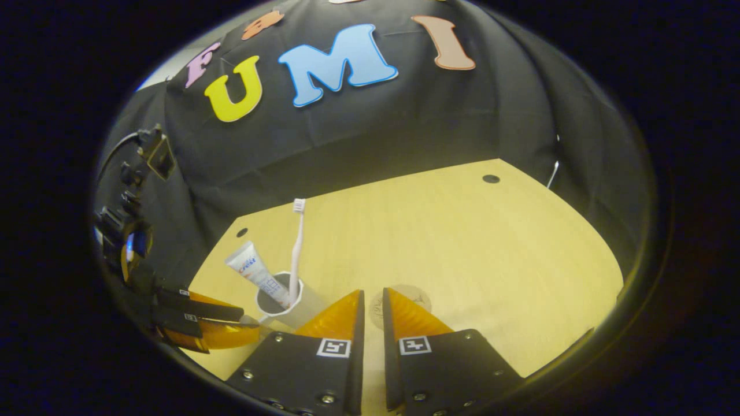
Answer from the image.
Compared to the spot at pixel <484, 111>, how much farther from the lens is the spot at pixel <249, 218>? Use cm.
28.4
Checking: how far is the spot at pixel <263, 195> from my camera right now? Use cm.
71.9
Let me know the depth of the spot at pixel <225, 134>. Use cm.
54.0
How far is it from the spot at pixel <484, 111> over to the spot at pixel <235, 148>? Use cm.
93.1
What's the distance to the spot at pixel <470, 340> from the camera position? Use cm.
6.5
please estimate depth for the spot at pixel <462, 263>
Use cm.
26.1
